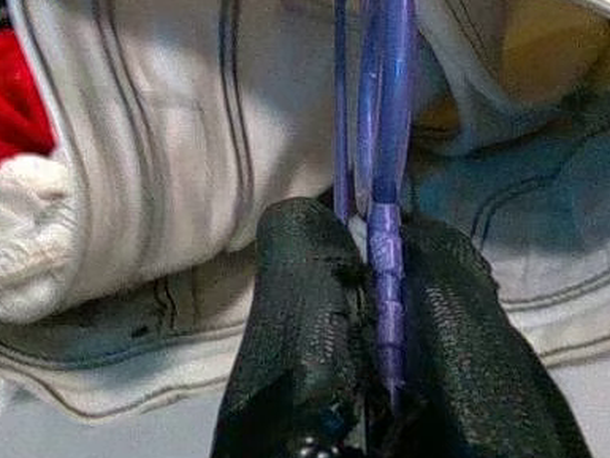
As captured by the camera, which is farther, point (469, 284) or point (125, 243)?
point (125, 243)

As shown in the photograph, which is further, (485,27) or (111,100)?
(485,27)

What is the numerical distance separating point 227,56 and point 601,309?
6.68 inches

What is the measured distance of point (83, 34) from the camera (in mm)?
200

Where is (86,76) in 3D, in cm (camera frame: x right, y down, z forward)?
(-7.0, -4.9, 20.3)

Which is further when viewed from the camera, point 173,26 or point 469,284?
point 173,26

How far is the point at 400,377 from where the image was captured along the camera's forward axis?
0.067 meters

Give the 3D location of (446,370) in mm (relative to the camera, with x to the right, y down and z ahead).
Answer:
(13, 13, 62)

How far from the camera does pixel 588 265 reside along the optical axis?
10.27 inches

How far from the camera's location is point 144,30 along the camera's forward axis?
8.48 inches

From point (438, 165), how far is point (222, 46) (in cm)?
15.8

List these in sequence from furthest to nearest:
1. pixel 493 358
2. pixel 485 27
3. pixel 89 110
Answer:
pixel 485 27, pixel 89 110, pixel 493 358

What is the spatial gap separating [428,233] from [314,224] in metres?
0.015

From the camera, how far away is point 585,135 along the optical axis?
13.33 inches

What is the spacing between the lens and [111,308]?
0.988 feet

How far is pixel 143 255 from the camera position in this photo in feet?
0.793

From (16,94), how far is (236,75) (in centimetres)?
25.0

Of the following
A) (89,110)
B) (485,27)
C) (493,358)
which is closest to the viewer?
(493,358)

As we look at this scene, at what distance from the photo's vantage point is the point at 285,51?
247 mm

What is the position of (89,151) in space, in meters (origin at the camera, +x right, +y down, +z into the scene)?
(-0.070, -0.025, 0.206)

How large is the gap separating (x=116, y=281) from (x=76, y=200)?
49 millimetres

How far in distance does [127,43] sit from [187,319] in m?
0.127

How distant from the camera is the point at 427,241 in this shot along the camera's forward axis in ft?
0.259
